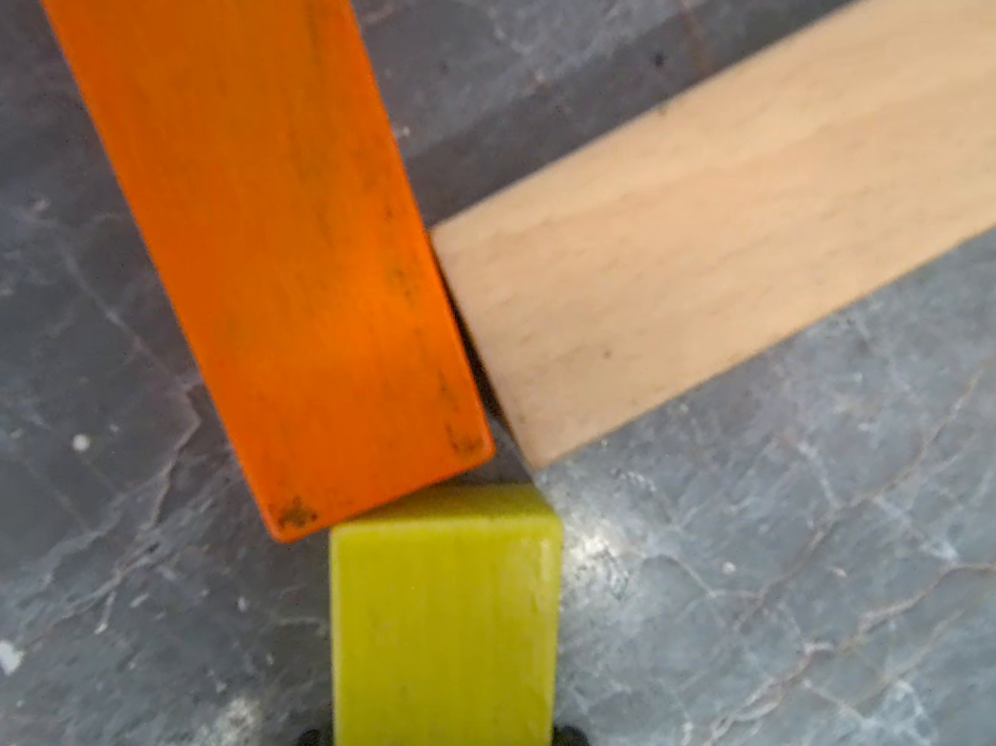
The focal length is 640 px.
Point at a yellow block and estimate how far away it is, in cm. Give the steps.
Position in the image: (450, 562)
Endpoints: (335, 741), (550, 741)
Size in pixels = 550 − 335 = 215 px
Real size ≈ 2.7 cm
Distance = focal length × real size ÷ size in pixels = 640 × 2.7 ÷ 215 = 8.0 cm
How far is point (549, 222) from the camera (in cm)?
7.1
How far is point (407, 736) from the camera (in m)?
0.081
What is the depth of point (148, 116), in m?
0.066
